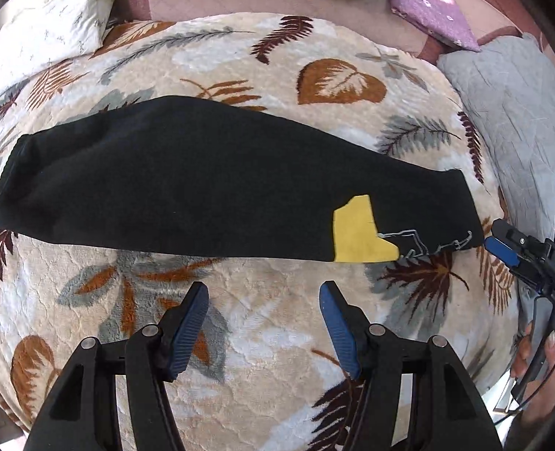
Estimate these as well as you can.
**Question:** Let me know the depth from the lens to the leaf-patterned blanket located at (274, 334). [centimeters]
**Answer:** Approximately 15.0 cm.

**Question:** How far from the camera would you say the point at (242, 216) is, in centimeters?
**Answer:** Approximately 16.9 cm.

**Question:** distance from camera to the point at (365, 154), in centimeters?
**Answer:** Approximately 20.9 cm.

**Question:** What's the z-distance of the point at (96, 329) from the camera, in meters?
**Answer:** Approximately 0.122 m.

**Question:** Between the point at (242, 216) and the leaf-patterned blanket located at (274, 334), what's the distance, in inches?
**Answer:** Approximately 3.6 in.

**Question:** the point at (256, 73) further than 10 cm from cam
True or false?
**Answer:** True.

